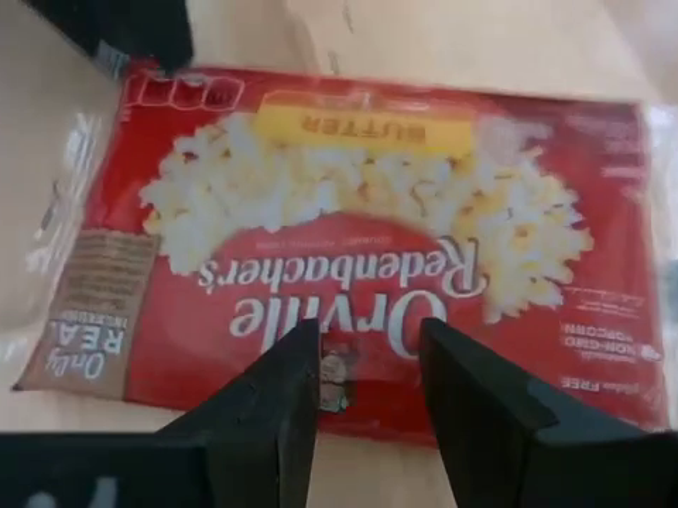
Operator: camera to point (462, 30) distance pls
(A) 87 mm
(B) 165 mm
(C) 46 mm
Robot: (B)
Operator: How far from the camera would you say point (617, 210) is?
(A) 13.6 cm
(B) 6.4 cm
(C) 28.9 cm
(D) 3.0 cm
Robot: (A)
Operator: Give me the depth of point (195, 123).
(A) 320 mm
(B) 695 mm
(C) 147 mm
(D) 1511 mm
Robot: (C)
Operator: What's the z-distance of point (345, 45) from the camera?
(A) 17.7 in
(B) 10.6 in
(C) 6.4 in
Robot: (C)
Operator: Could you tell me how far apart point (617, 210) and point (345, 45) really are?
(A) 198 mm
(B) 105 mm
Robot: (B)
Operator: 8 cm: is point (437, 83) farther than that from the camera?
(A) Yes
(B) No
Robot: (A)
